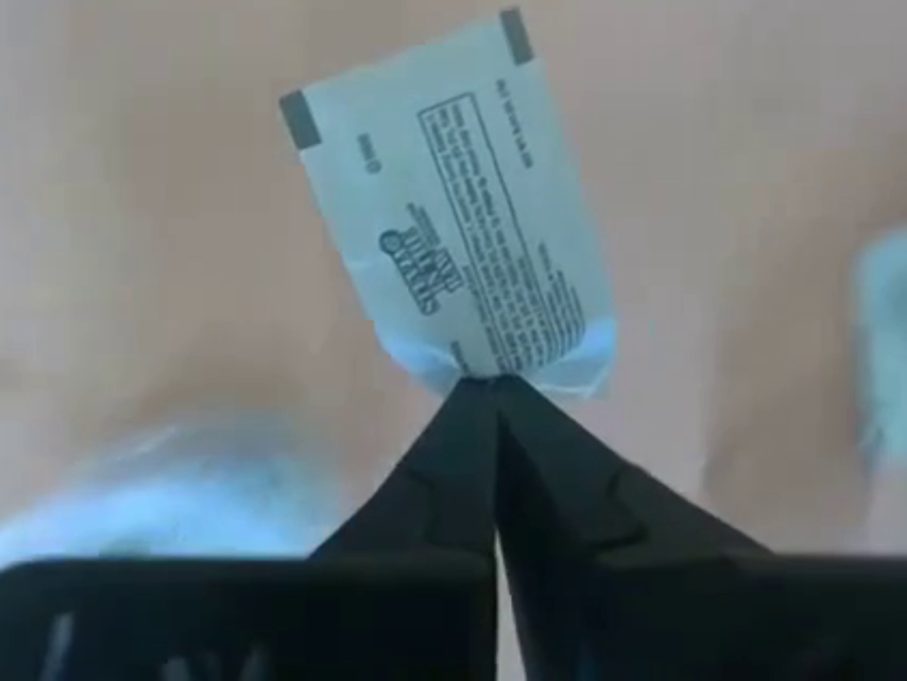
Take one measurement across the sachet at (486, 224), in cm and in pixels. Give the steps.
Real size ≈ 3.5 cm
Opposite edges: (353, 276), (578, 189)
Size in pixels = √((578 − 353)² + (276 − 189)²) = 241 px
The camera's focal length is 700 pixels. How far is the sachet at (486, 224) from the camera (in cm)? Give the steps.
Depth = focal length × real size / size in pixels = 700 × 3.5 / 241 = 10.2 cm
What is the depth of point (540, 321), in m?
0.104
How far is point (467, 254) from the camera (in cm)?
10.0
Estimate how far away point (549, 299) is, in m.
0.104
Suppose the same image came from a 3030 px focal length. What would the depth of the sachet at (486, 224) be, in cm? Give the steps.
Depth = focal length × real size / size in pixels = 3030 × 3.5 / 241 = 44.0 cm
